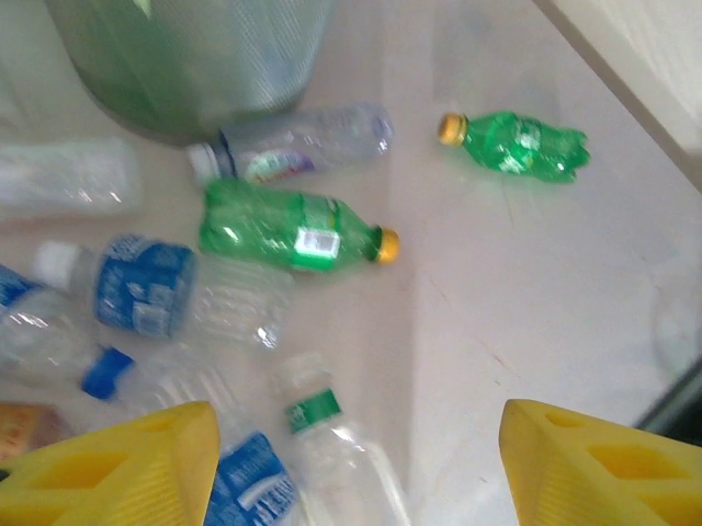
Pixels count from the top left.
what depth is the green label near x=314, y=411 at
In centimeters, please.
28.3

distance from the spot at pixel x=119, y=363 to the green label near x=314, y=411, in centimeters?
12.7

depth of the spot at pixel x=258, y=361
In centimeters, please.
32.4

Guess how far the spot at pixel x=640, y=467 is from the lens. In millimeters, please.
69

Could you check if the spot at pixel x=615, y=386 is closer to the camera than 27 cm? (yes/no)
No.

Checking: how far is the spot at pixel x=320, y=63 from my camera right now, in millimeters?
472

